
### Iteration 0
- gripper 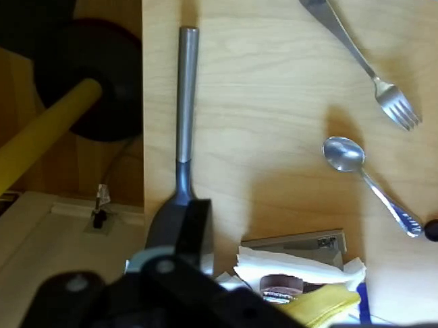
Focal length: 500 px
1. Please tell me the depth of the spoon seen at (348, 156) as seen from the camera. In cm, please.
Approximately 58 cm
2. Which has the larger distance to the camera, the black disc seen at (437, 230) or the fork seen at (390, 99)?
The black disc
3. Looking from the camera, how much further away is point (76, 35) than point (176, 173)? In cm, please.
Approximately 70 cm
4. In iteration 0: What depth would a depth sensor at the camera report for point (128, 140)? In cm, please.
Approximately 150 cm
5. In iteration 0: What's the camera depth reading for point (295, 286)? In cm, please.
Approximately 63 cm

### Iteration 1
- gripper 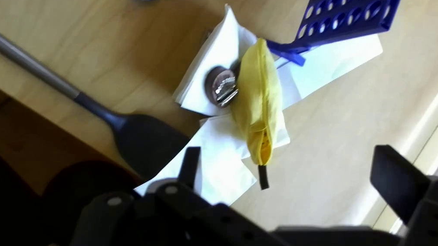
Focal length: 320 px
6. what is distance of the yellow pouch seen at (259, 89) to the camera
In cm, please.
Approximately 51 cm
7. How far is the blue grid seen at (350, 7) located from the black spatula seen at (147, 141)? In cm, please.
Approximately 35 cm

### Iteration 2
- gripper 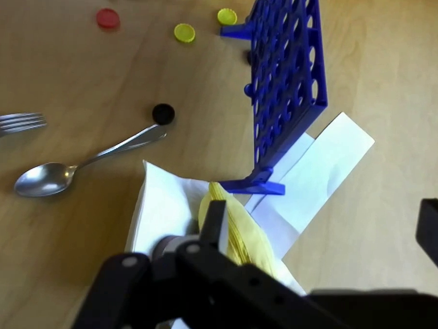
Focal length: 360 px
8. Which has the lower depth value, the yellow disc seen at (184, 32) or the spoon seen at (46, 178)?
The spoon

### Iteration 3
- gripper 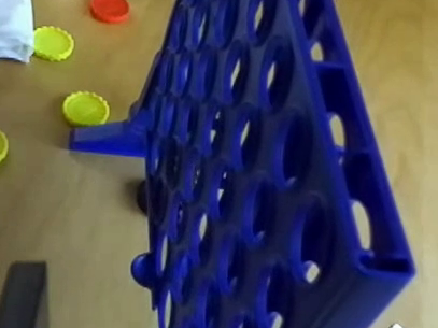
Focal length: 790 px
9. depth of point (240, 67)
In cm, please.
Approximately 32 cm
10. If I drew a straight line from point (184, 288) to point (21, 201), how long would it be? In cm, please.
Approximately 17 cm
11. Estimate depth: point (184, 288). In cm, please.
Approximately 36 cm
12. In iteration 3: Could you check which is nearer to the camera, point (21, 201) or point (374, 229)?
Point (374, 229)
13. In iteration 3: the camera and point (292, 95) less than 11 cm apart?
No

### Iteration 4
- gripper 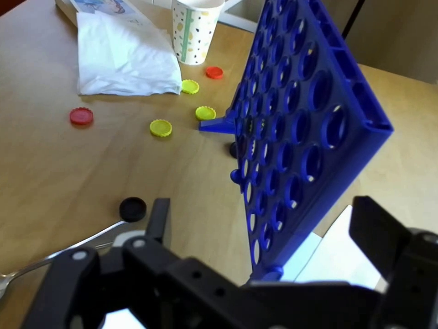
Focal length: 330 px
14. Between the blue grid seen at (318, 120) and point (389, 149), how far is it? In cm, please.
Approximately 41 cm
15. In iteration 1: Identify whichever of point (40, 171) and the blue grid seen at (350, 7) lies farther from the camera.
Point (40, 171)
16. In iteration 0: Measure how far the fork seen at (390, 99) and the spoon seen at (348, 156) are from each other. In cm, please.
Approximately 8 cm
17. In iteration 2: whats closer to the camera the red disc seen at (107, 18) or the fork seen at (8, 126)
The fork
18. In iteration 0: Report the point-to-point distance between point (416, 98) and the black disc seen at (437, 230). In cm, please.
Approximately 19 cm
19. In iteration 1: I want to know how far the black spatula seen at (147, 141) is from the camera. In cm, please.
Approximately 51 cm
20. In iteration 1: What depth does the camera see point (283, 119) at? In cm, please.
Approximately 59 cm
